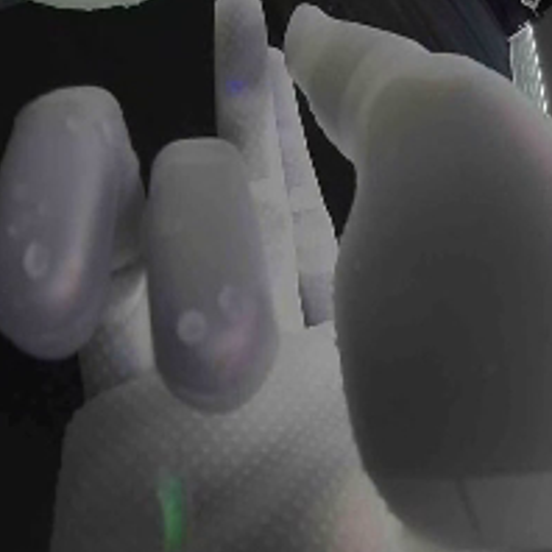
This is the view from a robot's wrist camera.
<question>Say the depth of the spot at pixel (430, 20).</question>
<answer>roughly 57.8 inches</answer>
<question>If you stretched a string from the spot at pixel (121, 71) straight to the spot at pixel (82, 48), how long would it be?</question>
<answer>roughly 3.1 inches</answer>
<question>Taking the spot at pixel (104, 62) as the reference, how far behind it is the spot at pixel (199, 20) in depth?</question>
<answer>roughly 5.3 inches</answer>
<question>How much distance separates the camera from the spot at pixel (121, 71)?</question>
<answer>roughly 24.5 inches</answer>
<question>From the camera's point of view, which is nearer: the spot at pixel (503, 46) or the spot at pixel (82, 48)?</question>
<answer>the spot at pixel (82, 48)</answer>
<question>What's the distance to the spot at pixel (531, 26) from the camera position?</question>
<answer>roughly 82.9 inches</answer>
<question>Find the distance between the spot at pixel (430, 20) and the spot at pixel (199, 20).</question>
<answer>roughly 50.1 inches</answer>
